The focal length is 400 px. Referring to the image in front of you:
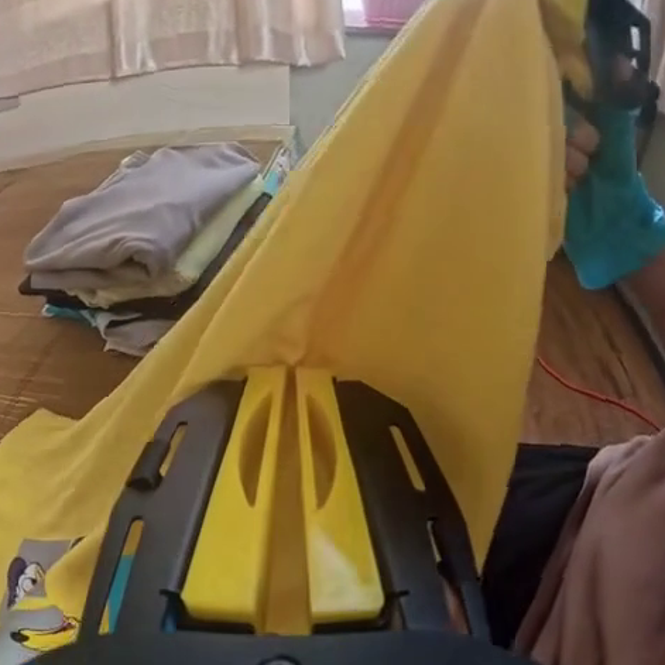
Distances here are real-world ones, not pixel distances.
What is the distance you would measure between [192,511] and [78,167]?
5.385 ft

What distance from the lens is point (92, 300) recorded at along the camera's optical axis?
524mm

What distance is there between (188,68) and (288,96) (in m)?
0.41

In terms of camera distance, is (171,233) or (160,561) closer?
(160,561)

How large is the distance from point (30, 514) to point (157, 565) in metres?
0.42

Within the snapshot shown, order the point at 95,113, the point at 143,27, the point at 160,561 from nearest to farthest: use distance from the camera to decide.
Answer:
the point at 160,561 < the point at 143,27 < the point at 95,113

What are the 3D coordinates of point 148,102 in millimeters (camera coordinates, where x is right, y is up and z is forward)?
(-725, 960, 1376)

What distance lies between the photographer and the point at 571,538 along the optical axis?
24.7 centimetres

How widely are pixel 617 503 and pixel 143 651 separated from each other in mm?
312

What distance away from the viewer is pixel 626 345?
1.53 m

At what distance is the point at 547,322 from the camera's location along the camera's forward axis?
1.59 metres

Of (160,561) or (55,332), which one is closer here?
(160,561)

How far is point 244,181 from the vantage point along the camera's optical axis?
2.104ft

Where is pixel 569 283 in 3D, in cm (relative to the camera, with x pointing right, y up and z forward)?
(120.3, 26.4, 183.2)

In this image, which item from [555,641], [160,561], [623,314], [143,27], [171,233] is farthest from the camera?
[623,314]

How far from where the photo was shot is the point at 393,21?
130.0cm

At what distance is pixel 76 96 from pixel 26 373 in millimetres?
1507

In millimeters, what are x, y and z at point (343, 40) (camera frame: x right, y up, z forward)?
(66, 1126, 1315)

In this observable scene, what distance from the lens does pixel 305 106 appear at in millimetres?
1494

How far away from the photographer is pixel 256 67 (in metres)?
1.32

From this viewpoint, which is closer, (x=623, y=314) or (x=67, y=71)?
(x=67, y=71)

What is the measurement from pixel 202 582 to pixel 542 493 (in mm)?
318

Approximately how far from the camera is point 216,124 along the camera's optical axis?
1.44 meters
